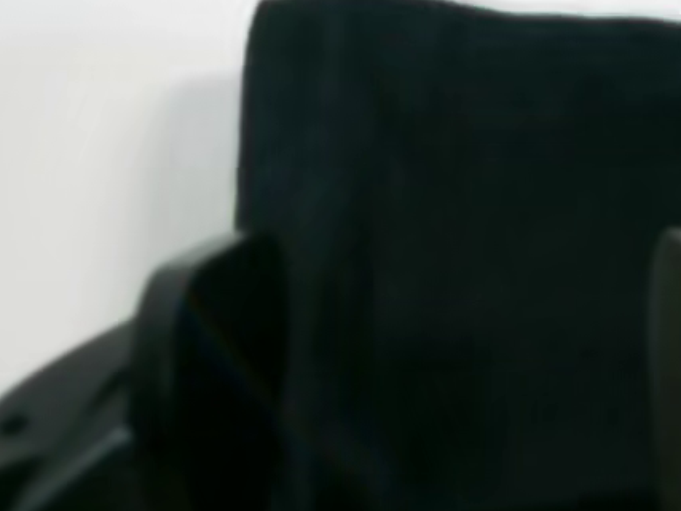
| point (536, 312) camera depth | 15.7cm |
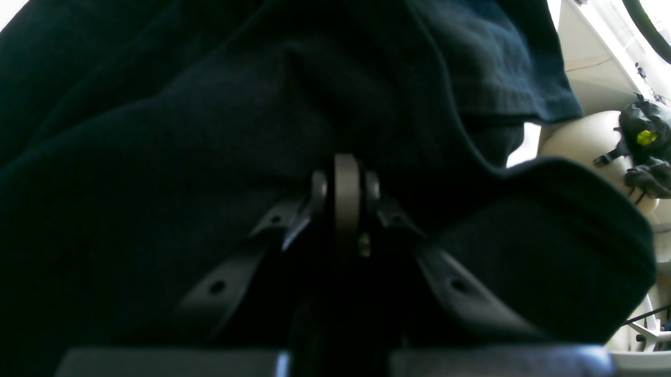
| point (302, 205) camera depth | 9.3cm |
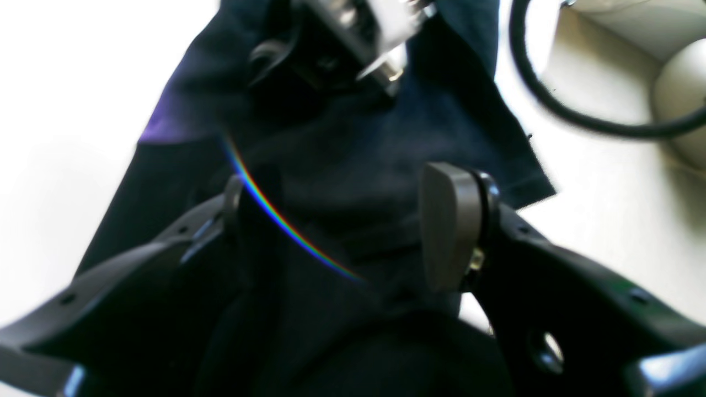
| point (62, 268) camera depth | 15.4cm |
